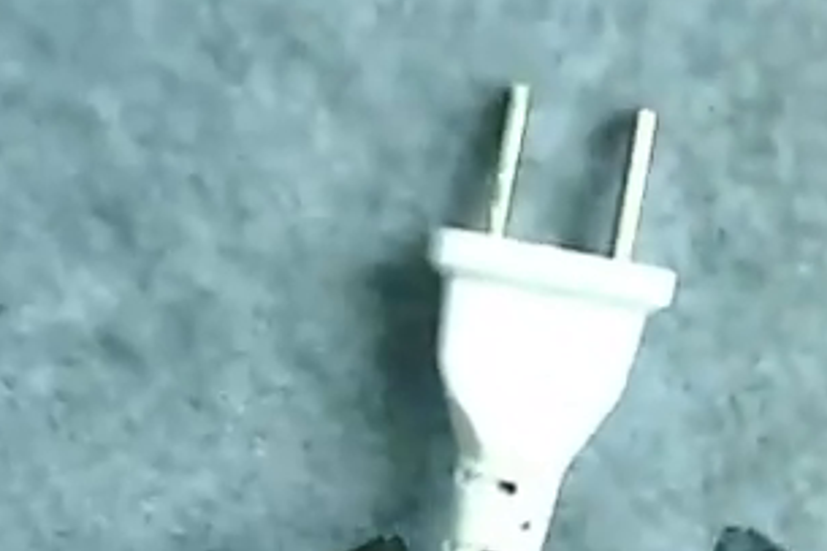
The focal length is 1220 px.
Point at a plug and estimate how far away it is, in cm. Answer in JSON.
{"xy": [543, 321], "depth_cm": 11.0}
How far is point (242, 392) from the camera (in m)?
0.129
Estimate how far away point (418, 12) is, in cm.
11.6
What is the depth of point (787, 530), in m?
0.137
